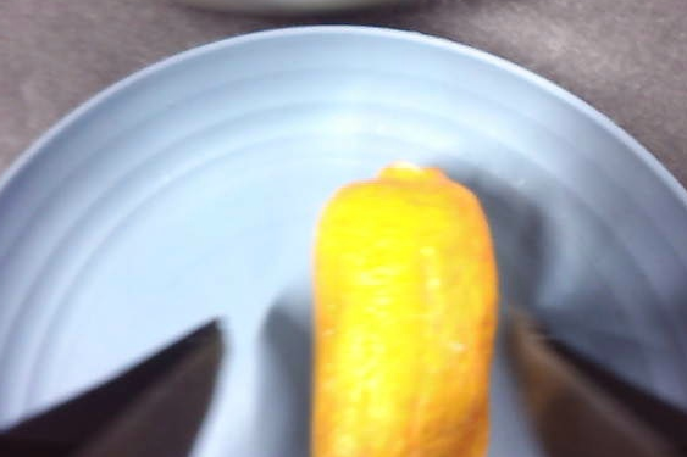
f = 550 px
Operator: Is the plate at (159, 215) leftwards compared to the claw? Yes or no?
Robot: yes
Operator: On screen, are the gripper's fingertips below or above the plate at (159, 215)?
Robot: below
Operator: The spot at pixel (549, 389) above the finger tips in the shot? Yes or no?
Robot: no
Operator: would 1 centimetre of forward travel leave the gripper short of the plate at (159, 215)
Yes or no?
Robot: yes
